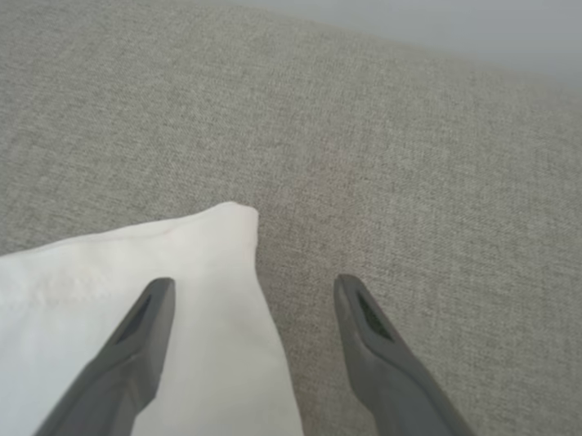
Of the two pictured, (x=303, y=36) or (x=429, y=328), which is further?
(x=303, y=36)

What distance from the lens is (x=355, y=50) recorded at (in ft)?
0.57

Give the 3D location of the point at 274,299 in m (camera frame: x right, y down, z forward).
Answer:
(-0.005, 0.023, 0.114)

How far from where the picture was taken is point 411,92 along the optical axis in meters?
0.16

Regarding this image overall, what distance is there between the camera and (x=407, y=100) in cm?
15.8

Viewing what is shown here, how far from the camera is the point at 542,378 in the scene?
104 mm

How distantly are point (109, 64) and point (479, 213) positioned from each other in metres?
0.14

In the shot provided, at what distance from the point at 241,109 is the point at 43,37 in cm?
8.8

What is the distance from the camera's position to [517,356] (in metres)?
0.11

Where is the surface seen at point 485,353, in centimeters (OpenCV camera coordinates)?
(5.3, 3.6, 10.6)

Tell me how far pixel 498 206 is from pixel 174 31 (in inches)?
5.48

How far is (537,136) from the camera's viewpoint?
0.15 m

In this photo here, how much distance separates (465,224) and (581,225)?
0.04 meters

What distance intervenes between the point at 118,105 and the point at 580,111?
6.84 inches

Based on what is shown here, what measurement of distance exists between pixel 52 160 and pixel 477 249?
0.14m

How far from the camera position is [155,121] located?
141mm

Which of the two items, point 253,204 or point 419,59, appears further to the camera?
point 419,59

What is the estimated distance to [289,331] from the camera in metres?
0.11

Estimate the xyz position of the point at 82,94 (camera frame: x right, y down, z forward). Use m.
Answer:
(-0.074, -0.044, 0.146)

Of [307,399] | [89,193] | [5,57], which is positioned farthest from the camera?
[5,57]

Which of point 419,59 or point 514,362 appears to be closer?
point 514,362

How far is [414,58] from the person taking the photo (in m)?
0.17

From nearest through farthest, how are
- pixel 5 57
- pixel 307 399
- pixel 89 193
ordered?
pixel 307 399 < pixel 89 193 < pixel 5 57
